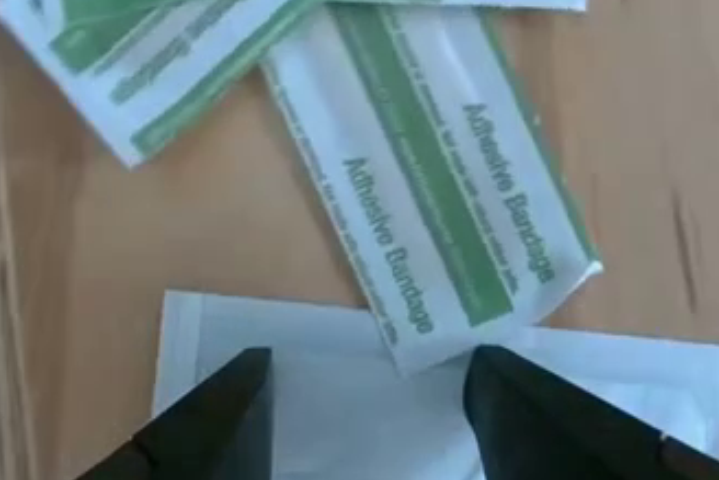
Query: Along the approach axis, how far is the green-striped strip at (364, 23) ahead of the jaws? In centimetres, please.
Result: Around 1.3 centimetres forward.
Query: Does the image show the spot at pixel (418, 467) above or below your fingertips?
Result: In the image, the spot at pixel (418, 467) is below the fingertips.
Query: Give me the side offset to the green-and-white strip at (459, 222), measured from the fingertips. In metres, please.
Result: Roughly 0.010 metres right for the green-and-white strip at (459, 222).
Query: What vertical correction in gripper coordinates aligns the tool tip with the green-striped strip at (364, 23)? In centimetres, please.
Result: The up/down offset of the green-striped strip at (364, 23) from the tool axis, in the gripper's own frame, is 5.1 centimetres up.
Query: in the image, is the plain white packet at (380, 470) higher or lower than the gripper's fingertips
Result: The plain white packet at (380, 470) is lower in the image.
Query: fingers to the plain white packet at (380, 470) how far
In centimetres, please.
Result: Close to 1.5 centimetres.
